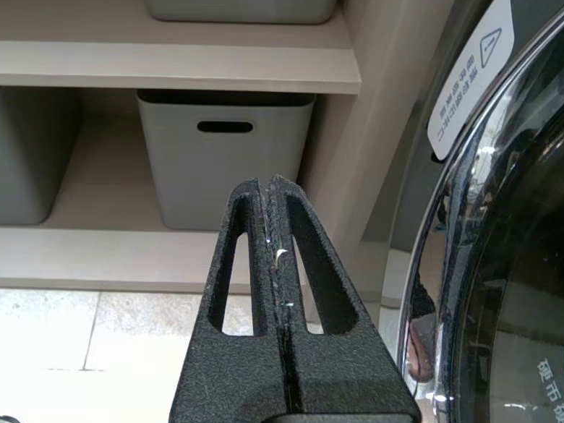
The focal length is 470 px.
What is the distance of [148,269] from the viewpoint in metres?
0.80

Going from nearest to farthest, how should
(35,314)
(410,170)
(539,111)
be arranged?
(539,111)
(410,170)
(35,314)

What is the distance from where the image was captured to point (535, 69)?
238mm

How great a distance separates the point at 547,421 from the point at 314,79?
1.247 feet

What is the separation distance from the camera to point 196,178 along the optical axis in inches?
29.24

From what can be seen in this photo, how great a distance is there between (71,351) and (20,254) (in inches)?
7.92

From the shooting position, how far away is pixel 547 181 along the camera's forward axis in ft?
0.79

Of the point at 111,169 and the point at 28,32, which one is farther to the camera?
the point at 111,169

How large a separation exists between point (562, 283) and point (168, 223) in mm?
689

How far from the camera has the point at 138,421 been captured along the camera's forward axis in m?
0.67

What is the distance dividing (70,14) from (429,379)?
55.1cm

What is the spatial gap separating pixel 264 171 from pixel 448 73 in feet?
1.43

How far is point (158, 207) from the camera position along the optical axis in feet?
2.89

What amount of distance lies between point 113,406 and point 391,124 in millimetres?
554

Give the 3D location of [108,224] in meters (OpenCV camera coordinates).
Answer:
(-0.322, 0.023, 0.844)

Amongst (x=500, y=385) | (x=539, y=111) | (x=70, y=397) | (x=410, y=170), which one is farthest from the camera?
(x=70, y=397)

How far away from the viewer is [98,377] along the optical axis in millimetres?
703

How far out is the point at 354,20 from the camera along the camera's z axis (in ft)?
1.78

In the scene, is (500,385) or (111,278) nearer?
(500,385)

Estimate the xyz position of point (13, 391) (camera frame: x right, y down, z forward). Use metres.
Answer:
(-0.405, 0.272, 0.672)

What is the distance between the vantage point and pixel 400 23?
414 millimetres

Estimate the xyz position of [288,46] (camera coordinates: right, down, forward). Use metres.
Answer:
(0.005, -0.191, 0.548)

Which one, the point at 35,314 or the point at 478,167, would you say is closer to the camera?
the point at 478,167
